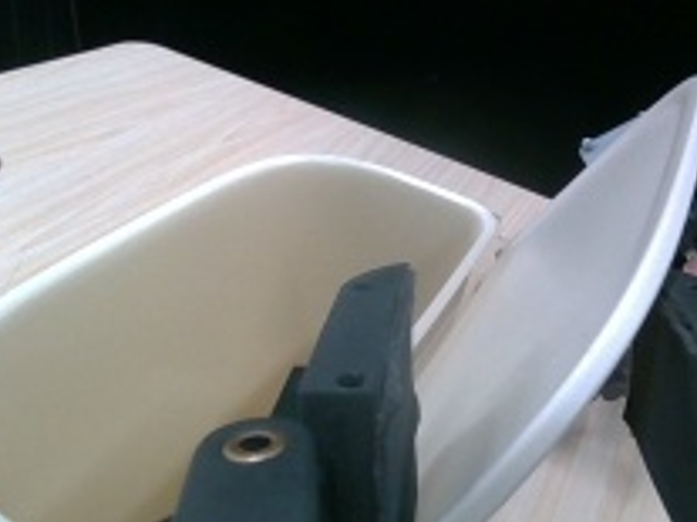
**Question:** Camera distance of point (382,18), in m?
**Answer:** That's 0.905 m.

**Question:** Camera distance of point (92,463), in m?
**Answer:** That's 0.189 m.

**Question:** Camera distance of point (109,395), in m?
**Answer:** That's 0.190 m.

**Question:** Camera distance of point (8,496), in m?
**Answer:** That's 0.161 m.

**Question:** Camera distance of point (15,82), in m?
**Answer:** That's 0.565 m.

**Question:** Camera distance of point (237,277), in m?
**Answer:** That's 0.225 m.

